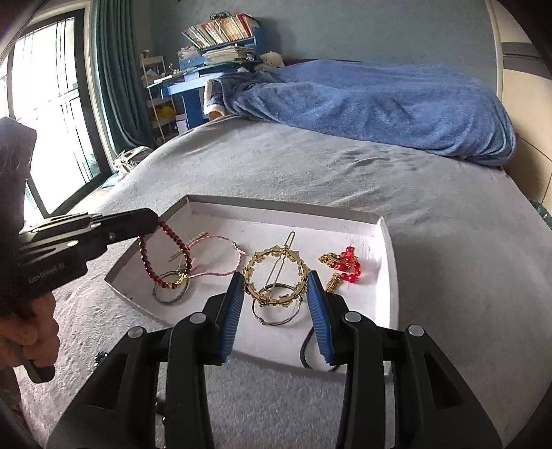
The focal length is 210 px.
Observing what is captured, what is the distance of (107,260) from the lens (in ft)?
0.849

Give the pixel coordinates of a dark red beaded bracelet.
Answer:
(173, 242)

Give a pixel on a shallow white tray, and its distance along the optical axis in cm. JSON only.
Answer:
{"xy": [386, 276], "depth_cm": 18.3}

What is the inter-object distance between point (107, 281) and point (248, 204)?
212 millimetres

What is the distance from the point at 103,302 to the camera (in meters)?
0.199

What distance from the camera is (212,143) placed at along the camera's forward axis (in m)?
0.640

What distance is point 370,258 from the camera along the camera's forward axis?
0.230 m

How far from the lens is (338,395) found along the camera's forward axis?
12.3 cm

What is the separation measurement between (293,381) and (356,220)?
195 millimetres

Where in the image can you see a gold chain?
(348, 263)

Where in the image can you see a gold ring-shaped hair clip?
(276,276)

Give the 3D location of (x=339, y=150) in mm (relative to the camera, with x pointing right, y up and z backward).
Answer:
(177, 202, -524)

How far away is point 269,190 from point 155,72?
2.131 m

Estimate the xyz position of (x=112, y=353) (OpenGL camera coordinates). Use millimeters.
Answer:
(-58, -46, -49)

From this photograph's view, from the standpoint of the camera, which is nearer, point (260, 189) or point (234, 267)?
point (234, 267)

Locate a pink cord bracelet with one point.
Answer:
[221, 249]

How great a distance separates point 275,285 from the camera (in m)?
0.215

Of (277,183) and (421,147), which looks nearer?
(277,183)

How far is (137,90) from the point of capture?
1.360 m

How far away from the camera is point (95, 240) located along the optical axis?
0.095m

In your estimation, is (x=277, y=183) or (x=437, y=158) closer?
(x=277, y=183)

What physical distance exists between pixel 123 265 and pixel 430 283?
0.371 metres
